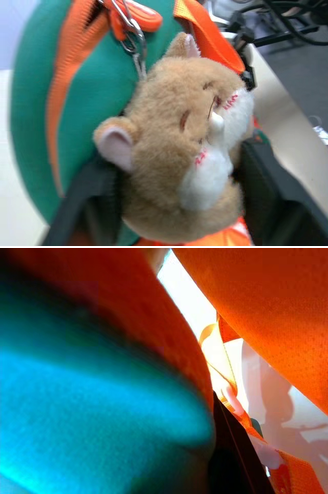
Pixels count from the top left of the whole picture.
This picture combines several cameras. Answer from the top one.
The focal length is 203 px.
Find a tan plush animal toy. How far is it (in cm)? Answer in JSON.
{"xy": [189, 154], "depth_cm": 6.6}
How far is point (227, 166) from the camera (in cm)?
7.4
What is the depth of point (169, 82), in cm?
7.2
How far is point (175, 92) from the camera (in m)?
0.070
